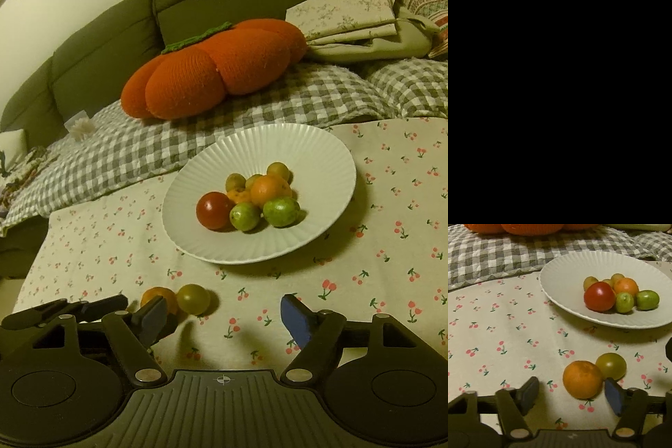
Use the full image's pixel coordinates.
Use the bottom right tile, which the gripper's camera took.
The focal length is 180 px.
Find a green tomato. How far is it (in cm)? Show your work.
Location: (611, 366)
Edge pixels: (604, 353), (620, 379)
Span in the image = √((620 − 604)² + (379 − 353)²) = 31 px
True span ≈ 3.1 cm
Depth = focal length × true span / span in the image = 180 × 3.1 / 31 = 18.0 cm
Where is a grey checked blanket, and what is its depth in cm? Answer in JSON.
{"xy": [478, 256], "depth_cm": 28.1}
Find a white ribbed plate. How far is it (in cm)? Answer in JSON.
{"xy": [565, 285], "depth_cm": 25.9}
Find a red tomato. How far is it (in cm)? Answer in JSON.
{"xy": [599, 296], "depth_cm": 20.8}
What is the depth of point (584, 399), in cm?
16.5
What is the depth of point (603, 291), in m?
0.21
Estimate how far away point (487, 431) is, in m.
0.06
